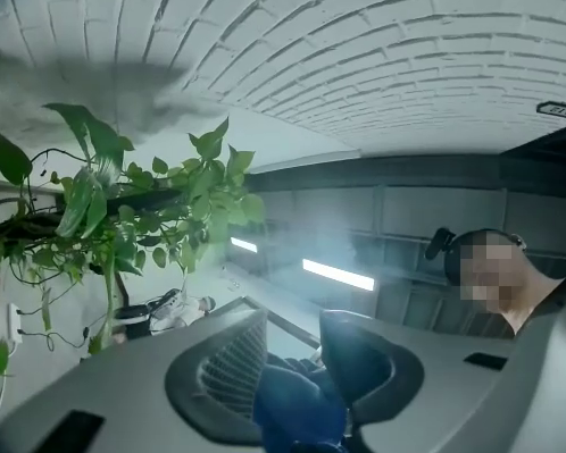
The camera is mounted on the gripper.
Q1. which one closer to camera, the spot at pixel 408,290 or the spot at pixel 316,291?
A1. The spot at pixel 408,290.

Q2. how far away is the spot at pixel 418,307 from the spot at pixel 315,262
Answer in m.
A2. ~1.89 meters.

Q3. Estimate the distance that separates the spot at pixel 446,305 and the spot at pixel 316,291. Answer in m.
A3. ~2.38 meters.

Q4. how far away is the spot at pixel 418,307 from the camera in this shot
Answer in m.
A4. ~2.10 meters.

